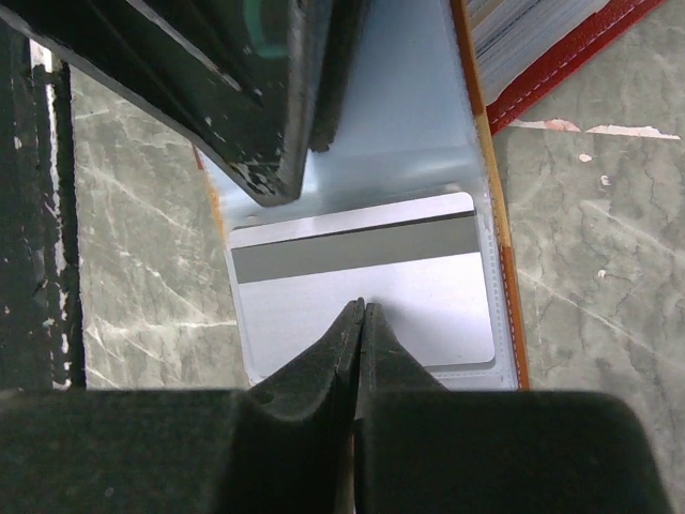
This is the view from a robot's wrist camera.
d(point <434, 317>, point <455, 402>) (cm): 11.7
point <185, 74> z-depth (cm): 10.4
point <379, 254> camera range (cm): 14.9
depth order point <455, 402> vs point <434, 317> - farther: point <434, 317>
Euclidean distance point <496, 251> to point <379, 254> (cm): 3.7
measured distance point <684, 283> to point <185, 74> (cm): 14.8
